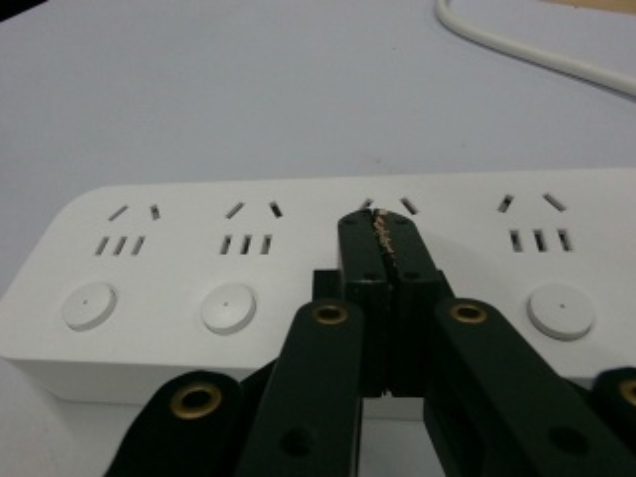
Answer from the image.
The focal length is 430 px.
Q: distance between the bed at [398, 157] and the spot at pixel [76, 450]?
I don't see a bed.
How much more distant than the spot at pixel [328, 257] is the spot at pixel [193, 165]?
9.2 cm
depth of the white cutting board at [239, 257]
The camera can't see the white cutting board from here.
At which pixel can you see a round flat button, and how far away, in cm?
[90, 307], 12.1 cm
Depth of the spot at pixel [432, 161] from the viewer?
19.0 cm
